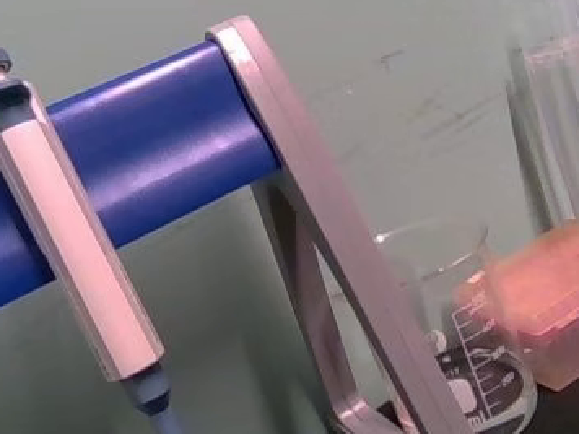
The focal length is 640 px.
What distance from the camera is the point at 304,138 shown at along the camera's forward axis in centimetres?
31.0

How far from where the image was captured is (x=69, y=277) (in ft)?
0.80

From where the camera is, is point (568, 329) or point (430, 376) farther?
point (568, 329)

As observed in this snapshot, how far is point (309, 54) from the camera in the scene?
1.673 feet

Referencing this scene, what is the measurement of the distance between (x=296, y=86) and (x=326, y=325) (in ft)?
0.62

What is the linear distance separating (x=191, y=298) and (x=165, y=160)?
0.728 feet

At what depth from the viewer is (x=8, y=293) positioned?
261 mm

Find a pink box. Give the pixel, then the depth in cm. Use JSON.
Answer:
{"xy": [578, 295], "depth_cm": 48.8}

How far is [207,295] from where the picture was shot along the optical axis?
493 millimetres

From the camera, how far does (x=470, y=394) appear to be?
0.45 meters

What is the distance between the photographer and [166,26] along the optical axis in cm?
46.8

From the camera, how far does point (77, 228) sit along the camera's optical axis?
245 mm

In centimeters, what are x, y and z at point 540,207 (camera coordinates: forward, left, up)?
(61.0, -24.0, 0.9)

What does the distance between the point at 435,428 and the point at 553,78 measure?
38.2 cm

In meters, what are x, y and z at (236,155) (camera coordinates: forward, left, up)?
(0.300, 0.025, 0.029)

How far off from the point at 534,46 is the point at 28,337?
1.626 feet

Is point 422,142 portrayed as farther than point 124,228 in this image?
Yes

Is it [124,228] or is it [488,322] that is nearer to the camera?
[124,228]
